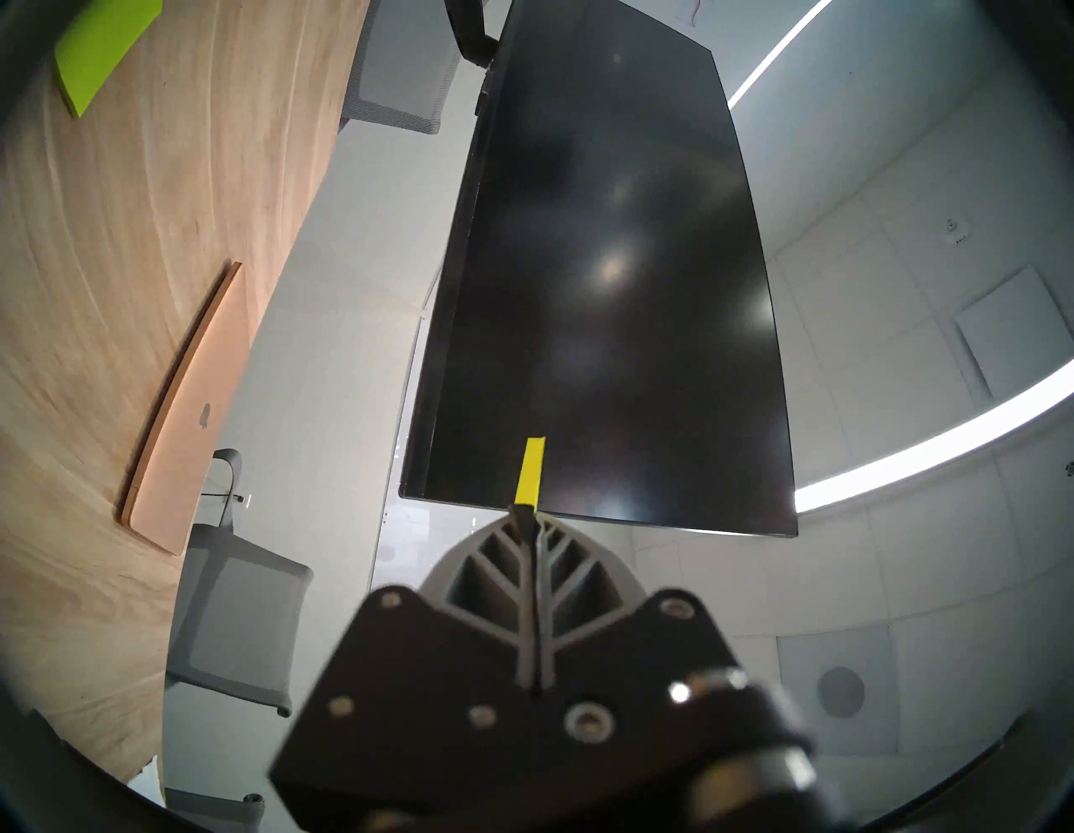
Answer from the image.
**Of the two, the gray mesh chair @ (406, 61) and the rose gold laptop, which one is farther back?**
The gray mesh chair

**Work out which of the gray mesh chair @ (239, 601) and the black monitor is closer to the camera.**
The black monitor

